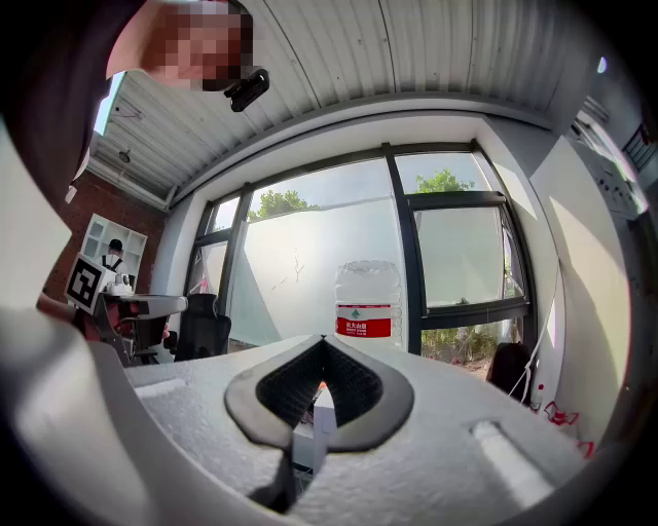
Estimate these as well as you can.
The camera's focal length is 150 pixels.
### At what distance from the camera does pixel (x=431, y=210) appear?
Around 0.982 m

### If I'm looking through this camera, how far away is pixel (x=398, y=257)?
Around 1.006 m

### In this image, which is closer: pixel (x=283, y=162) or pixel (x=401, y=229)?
Pixel (x=401, y=229)

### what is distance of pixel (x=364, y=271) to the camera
Around 0.483 m

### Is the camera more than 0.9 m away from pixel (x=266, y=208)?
Yes

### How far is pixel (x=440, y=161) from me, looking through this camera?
Around 1.084 m

